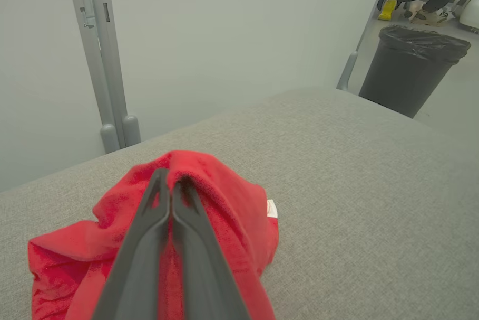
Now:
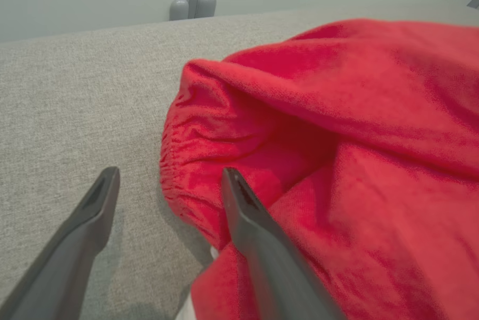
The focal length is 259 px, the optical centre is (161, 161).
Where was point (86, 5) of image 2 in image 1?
[29, 147]
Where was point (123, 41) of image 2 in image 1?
[37, 198]
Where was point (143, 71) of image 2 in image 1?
[47, 224]
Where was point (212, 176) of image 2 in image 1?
[62, 317]
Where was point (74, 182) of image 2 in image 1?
out of view
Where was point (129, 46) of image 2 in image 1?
[41, 202]
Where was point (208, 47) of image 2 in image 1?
[99, 190]
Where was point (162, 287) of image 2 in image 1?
out of view
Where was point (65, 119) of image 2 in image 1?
out of view
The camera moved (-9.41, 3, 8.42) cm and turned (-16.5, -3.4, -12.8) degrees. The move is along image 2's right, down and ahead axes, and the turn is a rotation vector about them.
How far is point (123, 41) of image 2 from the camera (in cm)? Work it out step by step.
Match in image 1: (37, 198)
Lens distortion: small
Without the rotation = (37, 198) rotated by (16.5, 3.4, 12.8) degrees = (57, 97)
Shift in x = 57 - 123 = -66 px
Pixels from centre = 57 - 161 = -104 px
Depth = (focal length · move right - pixels from centre · move ahead) / shift = (259 · (-9.41) - (-104) · 8.42) / (-66) = (-2437.19 - (-875.68)) / (-66) = -1561.51 / (-66) = 23.7 cm
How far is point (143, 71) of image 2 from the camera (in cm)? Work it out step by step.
Match in image 1: (47, 224)
Lens distortion: small
Without the rotation = (47, 224) rotated by (16.5, 3.4, 12.8) degrees = (64, 124)
Shift in x = 64 - 143 = -79 px
Pixels from centre = 64 - 161 = -97 px
Depth = (focal length · move right - pixels from centre · move ahead) / shift = (259 · (-9.41) - (-97) · 8.42) / (-79) = (-2437.19 - (-816.74)) / (-79) = -1620.45 / (-79) = 20.5 cm
